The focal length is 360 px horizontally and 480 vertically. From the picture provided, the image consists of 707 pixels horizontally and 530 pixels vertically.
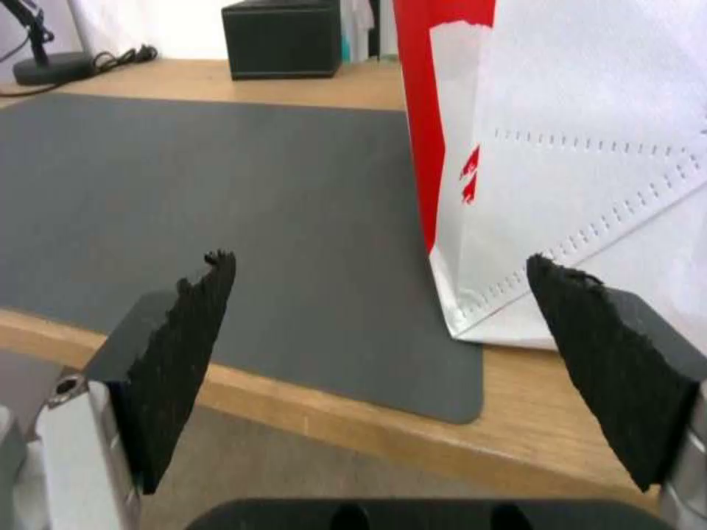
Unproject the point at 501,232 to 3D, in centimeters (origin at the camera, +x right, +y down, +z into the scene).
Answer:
(7.9, -1.4, 19.4)

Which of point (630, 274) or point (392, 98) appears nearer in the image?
point (630, 274)

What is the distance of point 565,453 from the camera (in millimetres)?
185

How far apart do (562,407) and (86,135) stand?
64.3cm

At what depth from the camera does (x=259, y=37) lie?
0.663 meters

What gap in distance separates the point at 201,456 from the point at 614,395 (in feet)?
3.791

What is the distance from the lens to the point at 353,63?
0.751 metres

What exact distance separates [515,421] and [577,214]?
0.292 ft

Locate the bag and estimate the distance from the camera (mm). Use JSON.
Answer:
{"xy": [588, 148], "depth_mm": 164}

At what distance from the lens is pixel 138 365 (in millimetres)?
75

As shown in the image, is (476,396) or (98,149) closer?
(476,396)

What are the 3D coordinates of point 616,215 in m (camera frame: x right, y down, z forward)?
(0.125, -0.019, 0.171)

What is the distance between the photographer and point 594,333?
96 mm

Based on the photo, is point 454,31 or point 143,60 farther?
point 143,60

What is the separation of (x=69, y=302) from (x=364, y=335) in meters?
0.234

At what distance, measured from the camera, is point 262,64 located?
2.236 ft

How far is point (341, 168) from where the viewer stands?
0.405 meters

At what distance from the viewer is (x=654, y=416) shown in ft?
0.261
